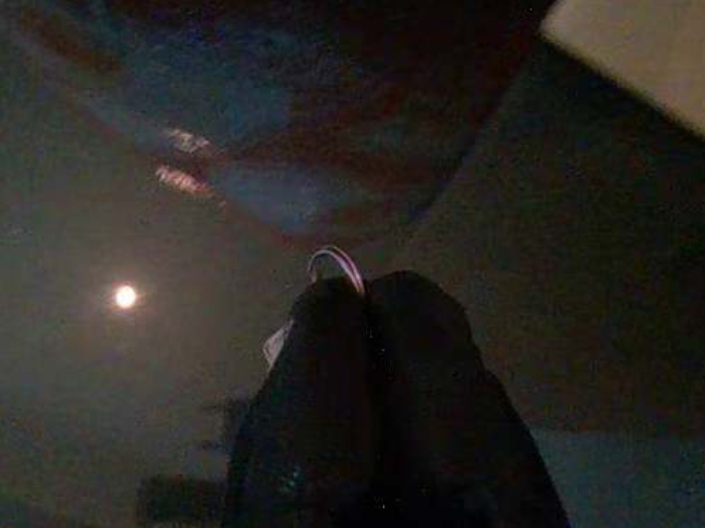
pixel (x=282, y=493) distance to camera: 56 millimetres
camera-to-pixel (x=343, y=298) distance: 85 millimetres
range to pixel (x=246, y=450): 68 millimetres
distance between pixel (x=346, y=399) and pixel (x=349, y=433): 4 millimetres
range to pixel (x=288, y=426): 61 millimetres
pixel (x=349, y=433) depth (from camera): 61 millimetres
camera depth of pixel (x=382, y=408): 68 millimetres
